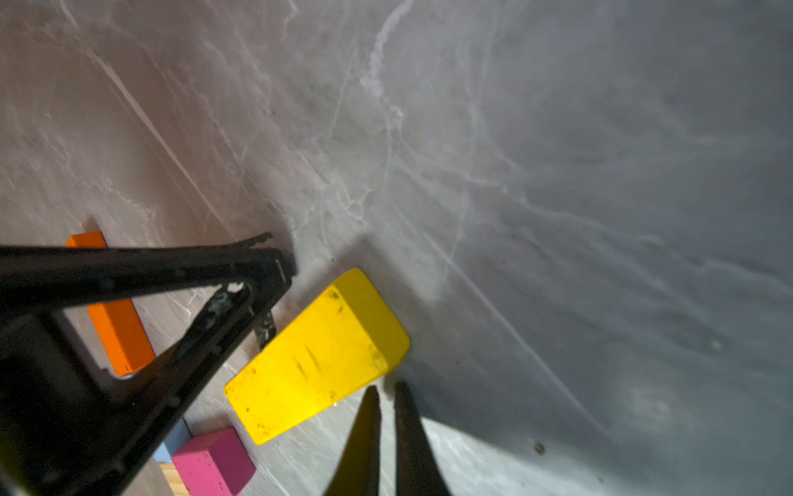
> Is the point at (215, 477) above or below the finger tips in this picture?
below
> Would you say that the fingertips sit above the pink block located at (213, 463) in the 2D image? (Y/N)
Y
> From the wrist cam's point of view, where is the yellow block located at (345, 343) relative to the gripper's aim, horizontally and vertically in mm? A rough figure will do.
left: 13 mm, up: 26 mm
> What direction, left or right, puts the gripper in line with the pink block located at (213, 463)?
left
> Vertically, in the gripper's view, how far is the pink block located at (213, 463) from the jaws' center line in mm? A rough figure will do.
down: 77 mm
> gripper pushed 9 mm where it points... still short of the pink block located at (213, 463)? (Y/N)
Y
